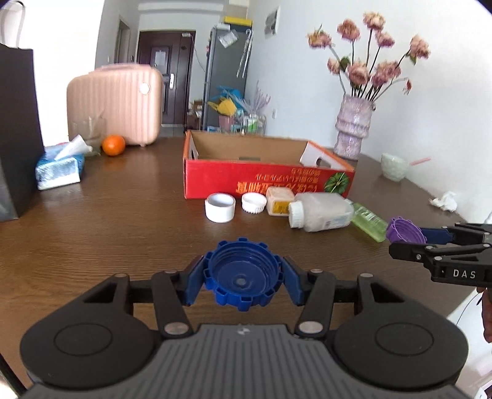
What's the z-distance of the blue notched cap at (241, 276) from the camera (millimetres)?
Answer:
About 141 millimetres
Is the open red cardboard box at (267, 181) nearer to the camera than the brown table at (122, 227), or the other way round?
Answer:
The brown table
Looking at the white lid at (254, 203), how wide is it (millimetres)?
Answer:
About 41 millimetres
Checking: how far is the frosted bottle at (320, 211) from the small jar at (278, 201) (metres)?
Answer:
About 0.068 metres
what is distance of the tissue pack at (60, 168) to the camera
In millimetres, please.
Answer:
About 349 millimetres
